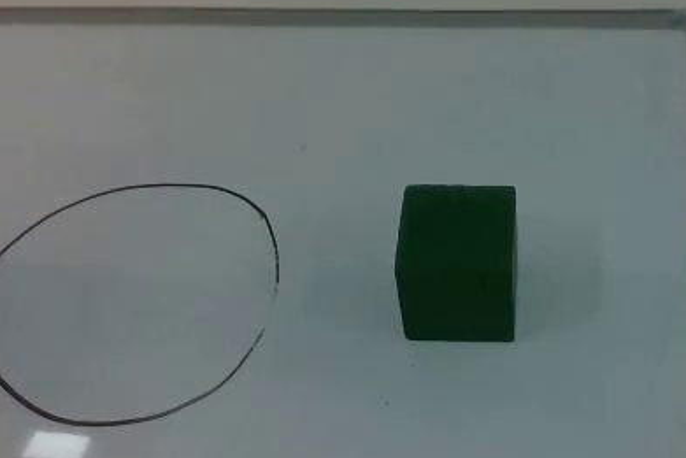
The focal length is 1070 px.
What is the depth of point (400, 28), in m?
0.616
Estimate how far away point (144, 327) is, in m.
0.488
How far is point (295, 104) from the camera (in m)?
0.580
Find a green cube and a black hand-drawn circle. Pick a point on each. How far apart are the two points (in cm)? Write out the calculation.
Green cube: pixel (458, 234), depth ≈ 43.8 cm
Black hand-drawn circle: pixel (13, 392), depth ≈ 47.1 cm
Offset in the image plane ≈ 20.6 cm
Depth offset = 47.1 − 43.8 = 3.3 cm
Distance = √(offset in the image plane² + depth offset²) = √(20.6² + 3.3²) = 20.9 cm
